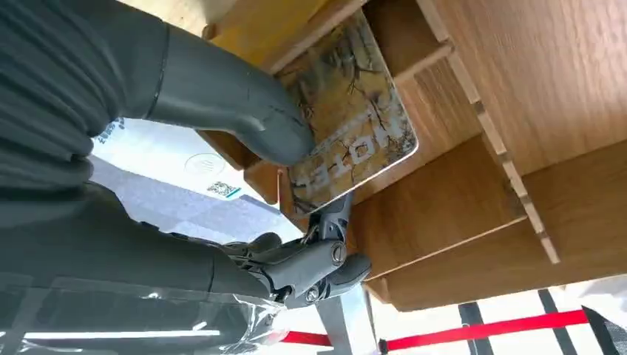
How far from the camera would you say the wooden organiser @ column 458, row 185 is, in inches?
~6.9 inches.

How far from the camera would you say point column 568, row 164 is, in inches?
~7.3 inches.

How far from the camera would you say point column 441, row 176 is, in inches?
~7.3 inches.

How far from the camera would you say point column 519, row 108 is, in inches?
~6.6 inches.

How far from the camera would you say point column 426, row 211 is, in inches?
~7.1 inches.

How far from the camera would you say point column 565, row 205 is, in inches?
~7.0 inches.

